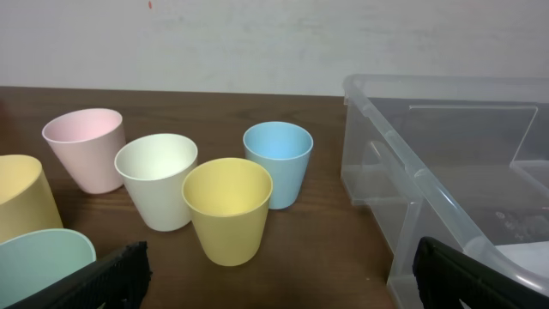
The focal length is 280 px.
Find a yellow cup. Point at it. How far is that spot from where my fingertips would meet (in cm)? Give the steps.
Where the fingertips would meet: at (273, 253), depth ≈ 9.5 cm
Yellow cup: at (228, 206), depth ≈ 29.0 cm
Forward = object depth - fingertip depth = 29.0 - 9.5 = 19.5 cm
Right of the fingertips ≈ -4.9 cm
Down from the fingertips ≈ 2.0 cm
Distance = √(forward² + right² + down²) = √(19.5² + (-4.9)² + 2.0²) = 20.2 cm
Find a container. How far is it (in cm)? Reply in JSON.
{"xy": [446, 172], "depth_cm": 40.1}
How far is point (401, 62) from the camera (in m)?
0.574
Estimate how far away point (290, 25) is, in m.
0.527
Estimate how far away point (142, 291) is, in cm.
9.2
